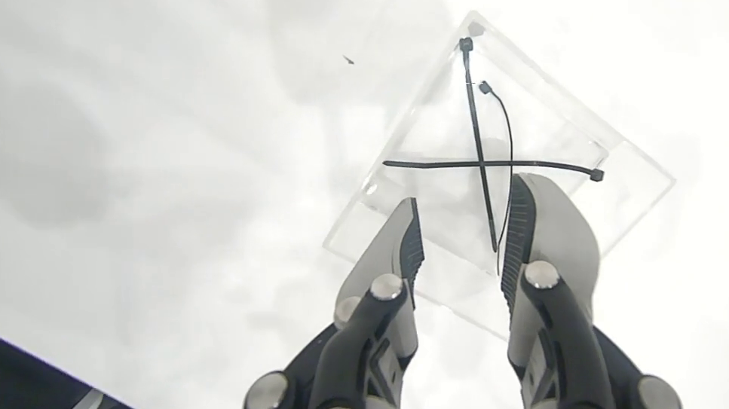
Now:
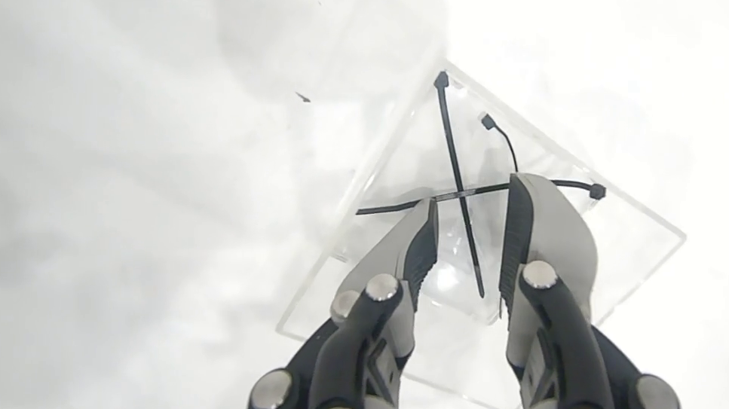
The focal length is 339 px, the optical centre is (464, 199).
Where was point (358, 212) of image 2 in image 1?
[388, 164]
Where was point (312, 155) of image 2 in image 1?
[352, 111]
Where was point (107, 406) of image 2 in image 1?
[158, 338]
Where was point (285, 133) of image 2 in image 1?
[331, 91]
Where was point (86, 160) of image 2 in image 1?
[168, 108]
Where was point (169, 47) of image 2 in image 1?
[244, 13]
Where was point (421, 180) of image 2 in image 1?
[443, 137]
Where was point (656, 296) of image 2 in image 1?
[655, 261]
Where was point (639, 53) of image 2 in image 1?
[638, 28]
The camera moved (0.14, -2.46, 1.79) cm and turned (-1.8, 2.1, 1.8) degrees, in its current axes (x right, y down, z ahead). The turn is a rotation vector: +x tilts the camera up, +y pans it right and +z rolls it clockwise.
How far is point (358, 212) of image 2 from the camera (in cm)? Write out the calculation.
Same point in image 1: (388, 164)
Lens distortion: small
With the camera's turn undone = (388, 164) rotated by (1.8, -2.1, -1.8) degrees = (373, 155)
Parallax in y = 155 − 212 = -57 px
Pixels from centre = 155 − 199 = -44 px
Depth = (focal length × move down − pixels from centre × move ahead) ÷ parallax = (339 × (-2.46) − (-44) × 1.79) ÷ (-57) = (-833.94 − (-78.76)) ÷ (-57) = -755.18 ÷ (-57) = 13.2 cm
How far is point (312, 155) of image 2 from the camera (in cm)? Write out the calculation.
Same point in image 1: (352, 111)
Lens distortion: small
With the camera's turn undone = (352, 111) rotated by (1.8, -2.1, -1.8) degrees = (334, 102)
Parallax in y = 102 − 155 = -53 px
Pixels from centre = 102 − 199 = -97 px
Depth = (focal length × move down − pixels from centre × move ahead) ÷ parallax = (339 × (-2.46) − (-97) × 1.79) ÷ (-53) = (-833.94 − (-173.63)) ÷ (-53) = -660.31 ÷ (-53) = 12.5 cm
